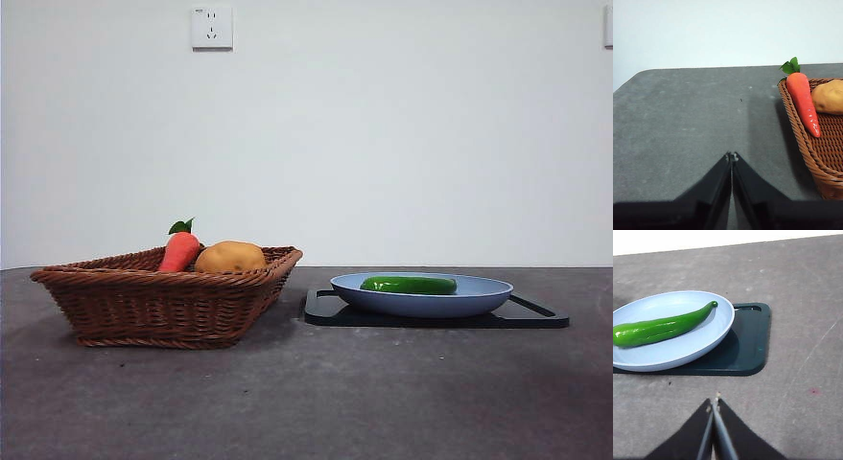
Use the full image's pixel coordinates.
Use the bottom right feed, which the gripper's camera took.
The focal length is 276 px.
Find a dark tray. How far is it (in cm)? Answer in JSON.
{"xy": [749, 348], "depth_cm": 35.1}
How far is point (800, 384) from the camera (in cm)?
29.1
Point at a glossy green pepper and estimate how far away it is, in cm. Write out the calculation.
Pixel: (659, 325)
Opposite edges: (657, 319), (662, 340)
Size in pixels = sqrt((662 - 657)^2 + (340 - 319)^2) = 22 px
Actual size ≈ 3.0 cm
Distance from the camera = focal length * actual size / size in pixels = 276 * 3.0 / 22 = 37.6 cm
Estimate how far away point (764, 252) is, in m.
0.631
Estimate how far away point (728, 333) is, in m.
0.386
